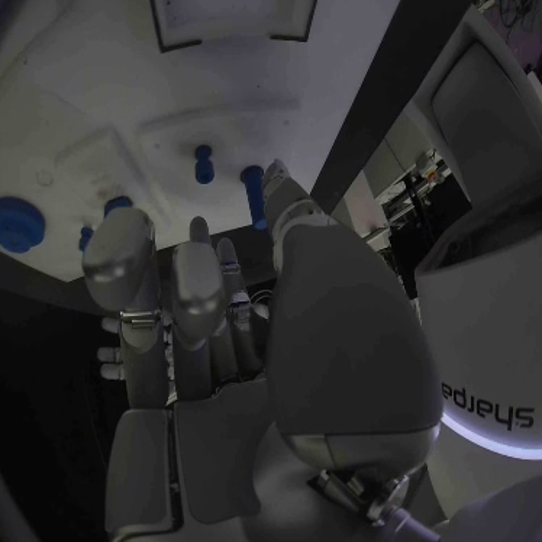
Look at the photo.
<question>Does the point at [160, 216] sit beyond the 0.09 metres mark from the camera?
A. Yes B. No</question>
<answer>A</answer>
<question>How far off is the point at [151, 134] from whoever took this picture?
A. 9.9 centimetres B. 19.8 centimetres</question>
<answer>A</answer>
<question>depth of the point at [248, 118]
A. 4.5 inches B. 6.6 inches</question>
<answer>A</answer>
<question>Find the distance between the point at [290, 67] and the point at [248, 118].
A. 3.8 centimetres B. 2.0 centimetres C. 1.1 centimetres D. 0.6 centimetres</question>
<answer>A</answer>
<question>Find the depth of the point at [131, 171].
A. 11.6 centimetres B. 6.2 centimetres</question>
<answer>A</answer>
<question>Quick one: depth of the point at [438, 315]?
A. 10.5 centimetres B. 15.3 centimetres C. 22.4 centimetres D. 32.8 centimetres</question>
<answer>B</answer>
